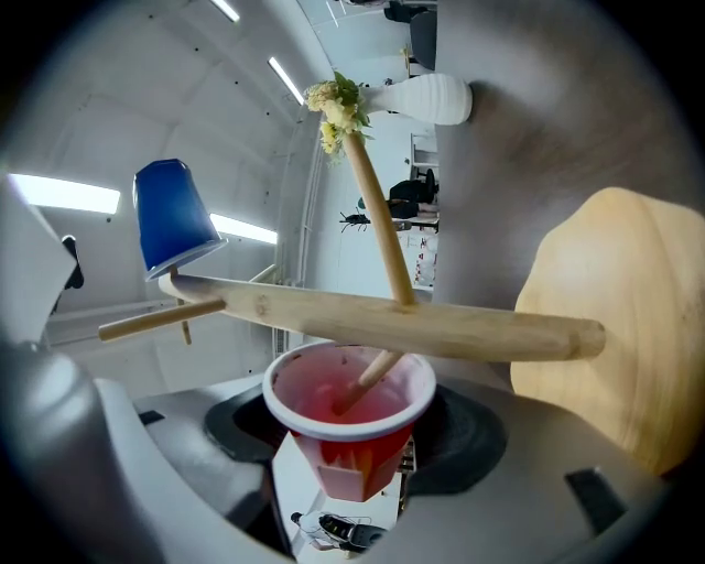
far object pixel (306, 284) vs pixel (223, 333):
pixel (306, 284)
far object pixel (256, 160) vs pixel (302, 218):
pixel (302, 218)
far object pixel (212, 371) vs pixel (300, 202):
pixel (300, 202)
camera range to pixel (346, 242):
3.5 m
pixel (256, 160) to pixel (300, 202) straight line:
1.4 m
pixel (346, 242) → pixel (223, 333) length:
2.9 m
